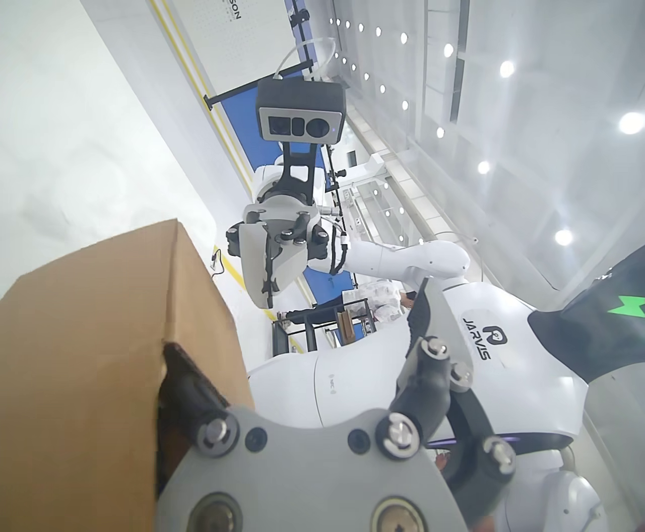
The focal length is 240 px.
camera depth of the spot at (174, 23) (m):
1.97
depth to the spot at (287, 41) (m):
2.13
the spot at (293, 243) or the spot at (261, 44) farther away:
spot at (261, 44)
the spot at (494, 63) minus the spot at (220, 118) depth (m):
0.95
measured depth of the spot at (557, 136) (m):
3.17
real distance the spot at (287, 41) to the spot at (261, 44) (m):
0.25
